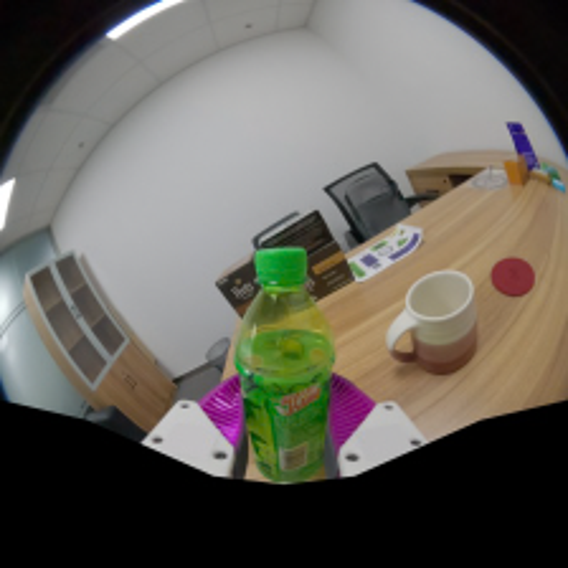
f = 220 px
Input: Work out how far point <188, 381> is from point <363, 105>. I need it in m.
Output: 3.159 meters
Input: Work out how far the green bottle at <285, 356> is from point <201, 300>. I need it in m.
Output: 1.869 meters
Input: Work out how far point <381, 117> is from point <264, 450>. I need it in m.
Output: 2.075 meters
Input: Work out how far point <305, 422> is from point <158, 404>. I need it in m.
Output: 2.333 meters
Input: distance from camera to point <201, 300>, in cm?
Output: 181.2 centimeters
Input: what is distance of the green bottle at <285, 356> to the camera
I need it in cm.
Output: 9.2 centimeters
